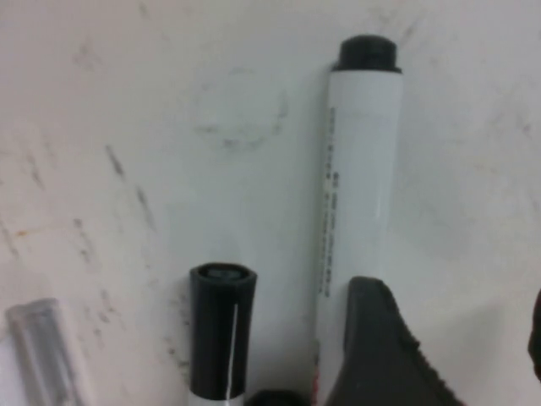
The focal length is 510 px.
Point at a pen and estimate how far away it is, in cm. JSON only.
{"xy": [359, 169], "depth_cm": 11.9}
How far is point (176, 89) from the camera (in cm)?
12.3
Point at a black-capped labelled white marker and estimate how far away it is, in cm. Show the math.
Location: (221, 331)
Edges: (191, 334), (248, 334)
Span in pixels = 248 − 191 = 57 px
Actual span ≈ 1.4 cm
Distance from the camera = focal length × actual span / span in pixels = 510 × 1.4 / 57 = 12.5 cm
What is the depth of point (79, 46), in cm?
12.1
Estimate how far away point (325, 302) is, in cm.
12.7
